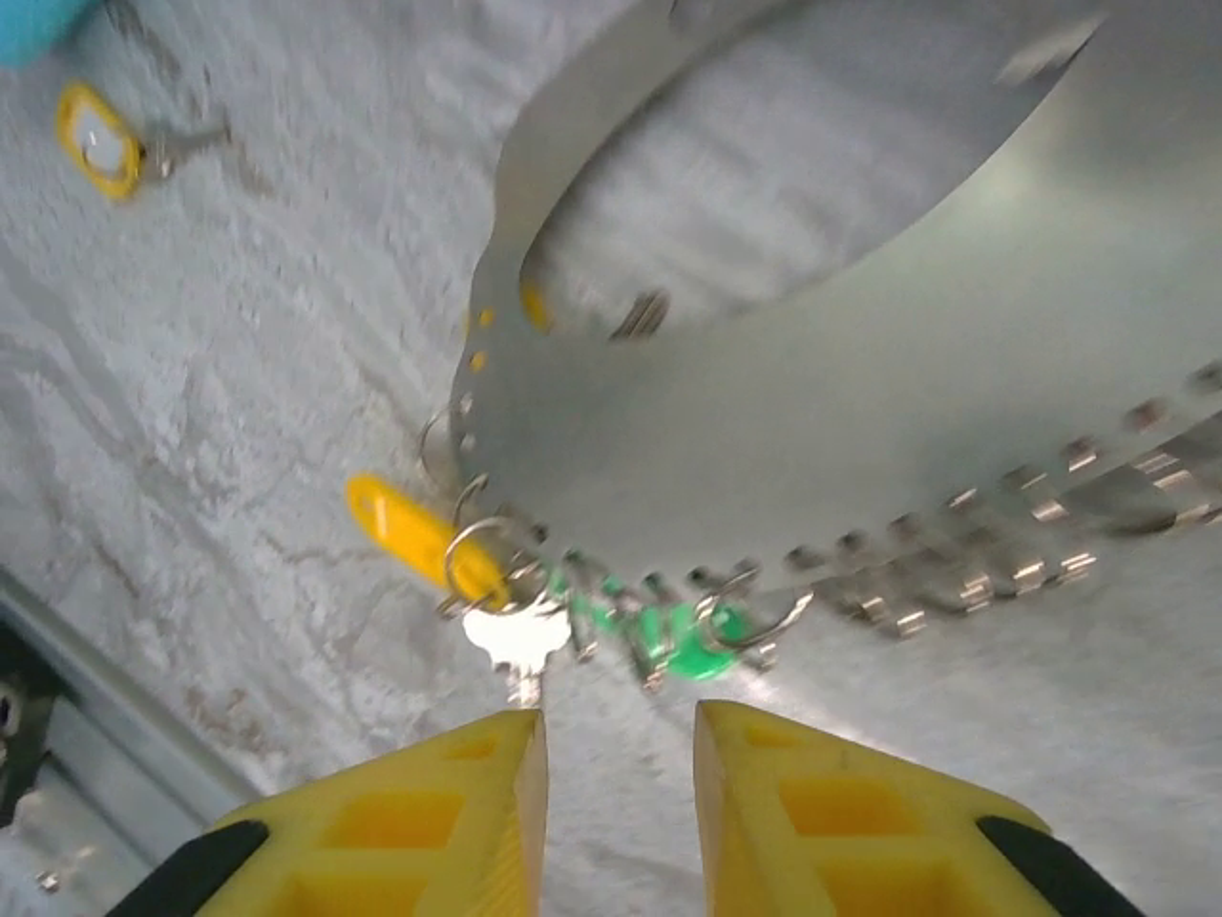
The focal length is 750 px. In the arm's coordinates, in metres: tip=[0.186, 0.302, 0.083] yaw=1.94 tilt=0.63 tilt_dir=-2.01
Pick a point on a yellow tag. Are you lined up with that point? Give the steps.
Yellow tag: at (96, 138)
Going straight down, the gripper lands at: (765, 628)
Gap right in the picture ≈ -0.205 m
Gap up in the picture ≈ 0.138 m
Picture right, in the arm's axes = (cos(yaw), sin(yaw)) = (cos(1.94), sin(1.94)) = (-0.361, 0.933)
Picture up, in the arm's axes = (-sin(yaw), cos(yaw)) = (-0.933, -0.361)
Move = gap right * picture right + gap up * picture up = -0.205 * (-0.361, 0.933) + 0.138 * (-0.933, -0.361) = (-0.055, -0.241) m
New position = tip + move = (0.186, 0.302) + (-0.055, -0.241) = (0.131, 0.061) m
Distance to move = sqrt((-0.055)^2 + (-0.241)^2) = 0.247 m
Lined up (within 0.02 m)? 0.247 >= 0.02, so no
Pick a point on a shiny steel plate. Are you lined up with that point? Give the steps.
Shiny steel plate: at (1051, 300)
Going straight down, the gripper lands at: (765, 628)
Gap right in the picture ≈ 0.052 m
Gap up in the picture ≈ 0.061 m
Picture right, in the arm's axes = (cos(yaw), sin(yaw)) = (cos(1.94), sin(1.94)) = (-0.361, 0.933)
Picture up, in the arm's axes = (-sin(yaw), cos(yaw)) = (-0.933, -0.361)
Move = gap right * picture right + gap up * picture up = 0.052 * (-0.361, 0.933) + 0.061 * (-0.933, -0.361) = (-0.076, 0.026) m
New position = tip + move = (0.186, 0.302) + (-0.076, 0.026) = (0.110, 0.328) m
Distance to move = sqrt((-0.076)^2 + 0.026^2) = 0.080 m
Lined up (within 0.02 m)? 0.080 >= 0.02, so no
